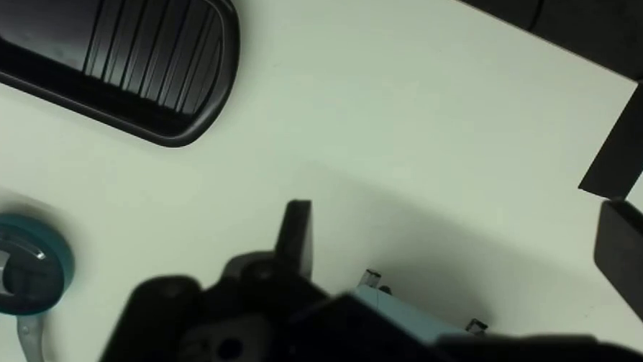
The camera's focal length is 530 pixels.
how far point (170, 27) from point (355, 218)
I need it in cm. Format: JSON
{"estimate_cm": 25.2}
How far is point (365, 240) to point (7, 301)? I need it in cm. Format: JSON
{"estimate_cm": 37.5}
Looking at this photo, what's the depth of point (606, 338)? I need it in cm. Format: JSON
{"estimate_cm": 57.9}
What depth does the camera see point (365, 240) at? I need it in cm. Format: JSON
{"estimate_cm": 54.9}
